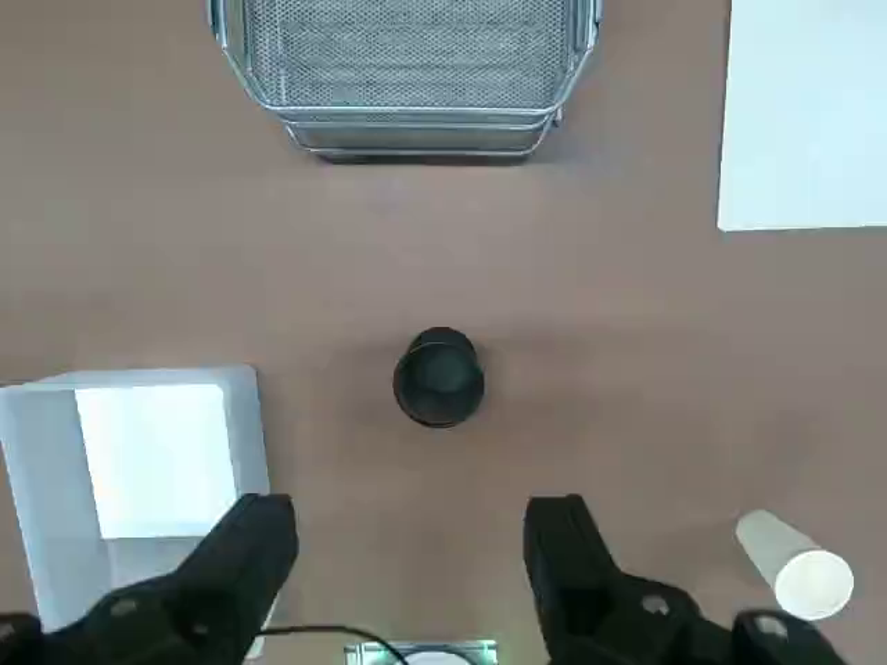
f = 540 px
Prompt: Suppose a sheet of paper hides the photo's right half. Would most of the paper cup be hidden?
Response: Yes.

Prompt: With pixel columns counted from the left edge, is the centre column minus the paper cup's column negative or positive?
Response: Negative.

